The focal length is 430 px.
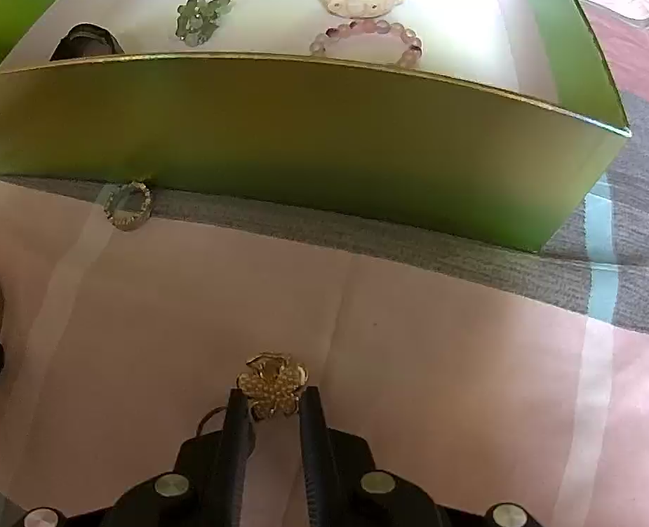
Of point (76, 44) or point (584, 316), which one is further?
point (76, 44)

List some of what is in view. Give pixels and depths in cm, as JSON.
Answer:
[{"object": "flower brooch", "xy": [271, 387], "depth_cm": 13.1}, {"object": "bedsheet", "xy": [457, 368], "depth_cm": 13.9}]

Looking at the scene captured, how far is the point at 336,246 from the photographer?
0.158m

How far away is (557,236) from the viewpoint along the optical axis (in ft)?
0.530

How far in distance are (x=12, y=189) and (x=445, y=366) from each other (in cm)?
21.3

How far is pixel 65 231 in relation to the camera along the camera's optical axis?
16.4 centimetres

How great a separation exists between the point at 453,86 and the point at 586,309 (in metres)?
0.104

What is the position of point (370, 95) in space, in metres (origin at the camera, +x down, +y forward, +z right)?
(-0.044, 0.107, 0.013)

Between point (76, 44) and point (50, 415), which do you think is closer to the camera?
point (50, 415)

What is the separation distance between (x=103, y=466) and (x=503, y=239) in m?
0.167

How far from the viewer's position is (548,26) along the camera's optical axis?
0.501ft

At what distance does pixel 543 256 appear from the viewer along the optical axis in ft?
0.510

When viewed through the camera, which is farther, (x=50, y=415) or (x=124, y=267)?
(x=124, y=267)

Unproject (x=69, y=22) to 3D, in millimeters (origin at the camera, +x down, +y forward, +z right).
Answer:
(-159, 210, -156)

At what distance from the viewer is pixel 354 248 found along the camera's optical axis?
157 millimetres

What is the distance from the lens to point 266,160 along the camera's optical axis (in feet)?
0.465

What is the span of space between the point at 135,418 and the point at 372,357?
0.084 m

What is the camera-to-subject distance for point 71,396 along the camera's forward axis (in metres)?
0.134
